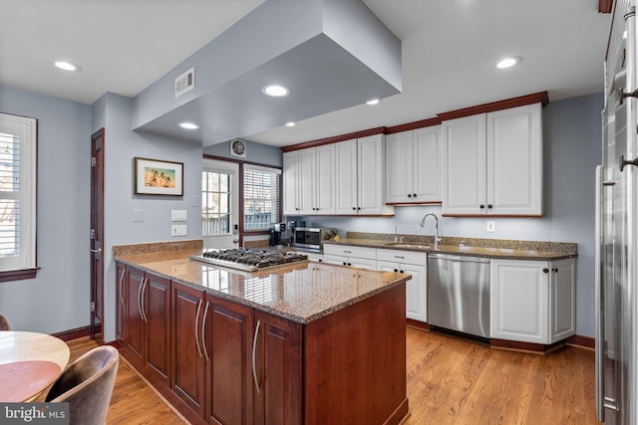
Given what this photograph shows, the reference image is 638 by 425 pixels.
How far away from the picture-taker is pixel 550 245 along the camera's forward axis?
3.00 m

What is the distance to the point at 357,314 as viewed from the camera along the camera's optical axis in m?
1.46

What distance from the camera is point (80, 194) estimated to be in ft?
9.89

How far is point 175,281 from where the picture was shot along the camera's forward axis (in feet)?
6.09

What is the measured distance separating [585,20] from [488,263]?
1934 mm

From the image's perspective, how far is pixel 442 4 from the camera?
1594 millimetres

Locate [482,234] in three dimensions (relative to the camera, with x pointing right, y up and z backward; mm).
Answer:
(1848, -247, -3400)

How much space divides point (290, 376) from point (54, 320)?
9.67 feet

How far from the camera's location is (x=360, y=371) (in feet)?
4.81

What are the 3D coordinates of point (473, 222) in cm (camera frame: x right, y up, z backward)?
(177, -11, -346)

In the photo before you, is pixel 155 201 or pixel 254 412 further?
pixel 155 201

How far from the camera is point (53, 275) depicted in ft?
9.39

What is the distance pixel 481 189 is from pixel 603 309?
6.95ft

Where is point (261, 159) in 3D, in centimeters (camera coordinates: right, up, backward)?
(-89, 82, -471)

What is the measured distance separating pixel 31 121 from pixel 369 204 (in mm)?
3571

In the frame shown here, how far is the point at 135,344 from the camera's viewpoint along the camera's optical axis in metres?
2.41

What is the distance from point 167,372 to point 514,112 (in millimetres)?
3630

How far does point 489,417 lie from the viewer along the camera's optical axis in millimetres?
1896

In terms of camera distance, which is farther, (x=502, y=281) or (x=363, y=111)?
(x=363, y=111)

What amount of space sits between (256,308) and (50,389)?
799 millimetres

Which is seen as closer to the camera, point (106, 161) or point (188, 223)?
point (106, 161)
